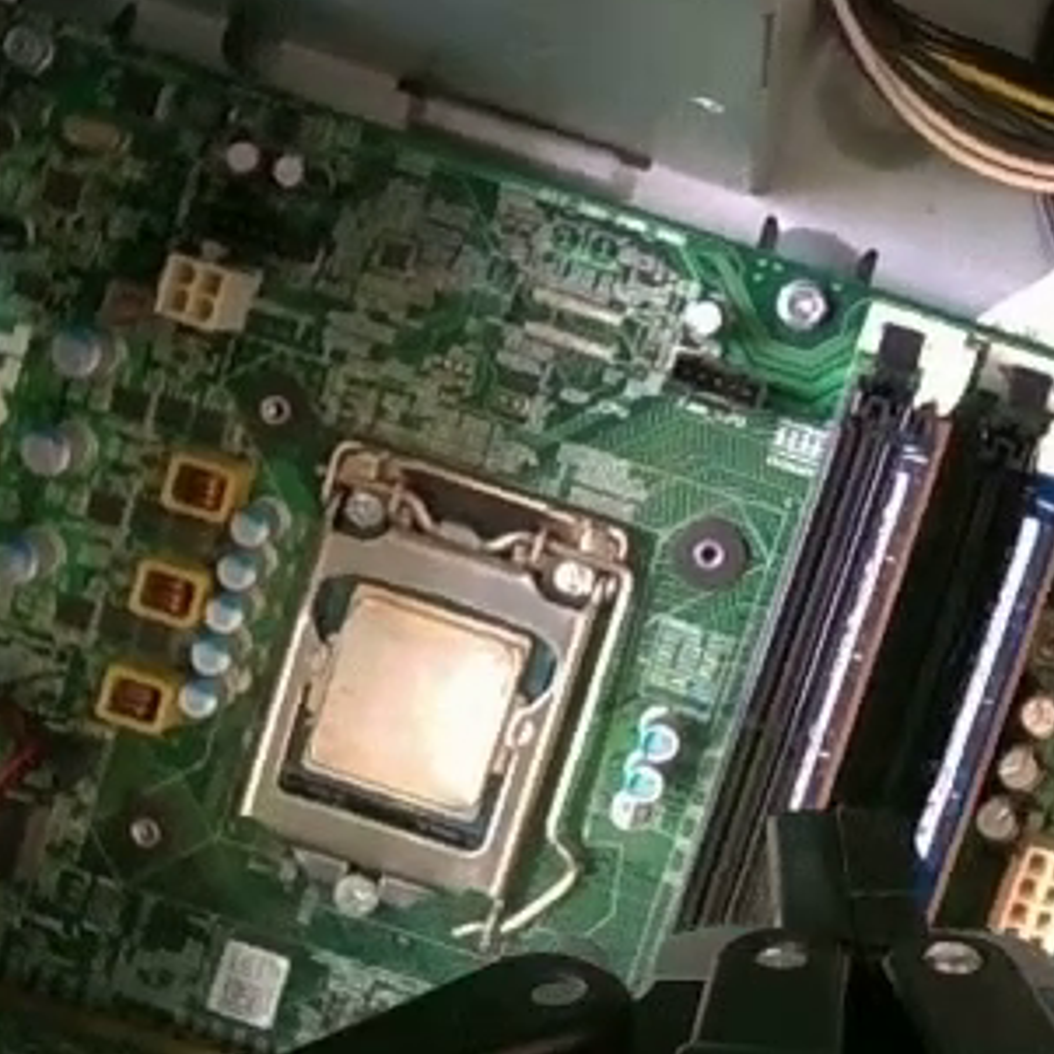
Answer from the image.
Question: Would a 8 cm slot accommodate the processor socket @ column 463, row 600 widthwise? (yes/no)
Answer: yes

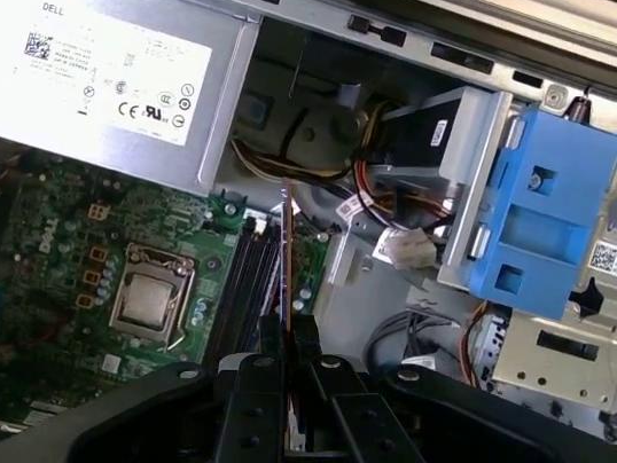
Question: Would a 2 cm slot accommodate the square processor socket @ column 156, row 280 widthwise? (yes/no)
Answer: no

